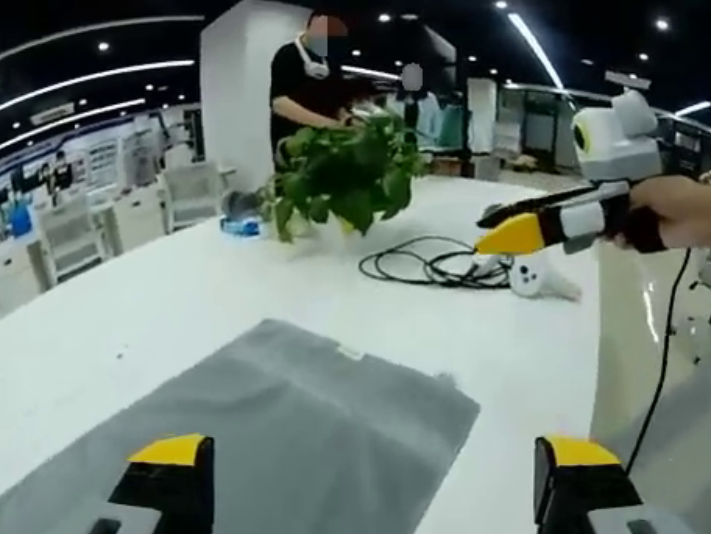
| far object the white counter at [103, 302] vs the plain grey towel at [259, 458] | The white counter. |
| the spot at [379, 347] range from camera | 43.1 cm. |
| distance from camera to the spot at [566, 394] | 31.4 cm. |
| depth reading for the spot at [470, 405] | 32.3 cm. |
